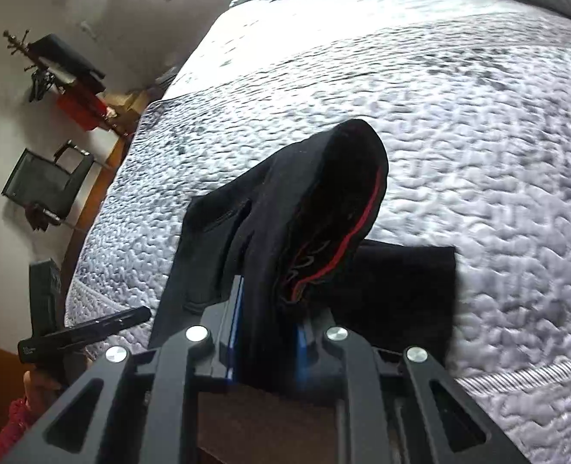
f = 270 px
Which object, the surface at (439, 352) or the surface at (126, 95), has more distance to the camera?
Answer: It's the surface at (126, 95).
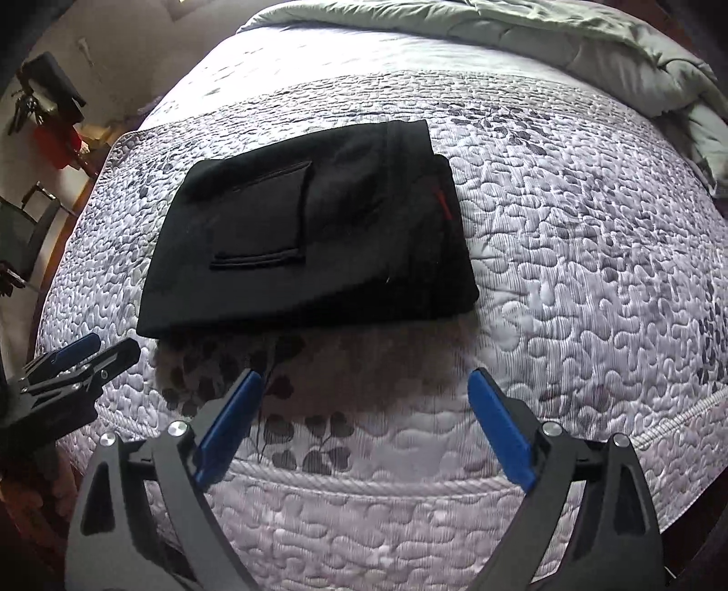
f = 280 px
Which object, the surface at (386, 441) or the surface at (196, 147), has more distance to the camera?
Answer: It's the surface at (196, 147).
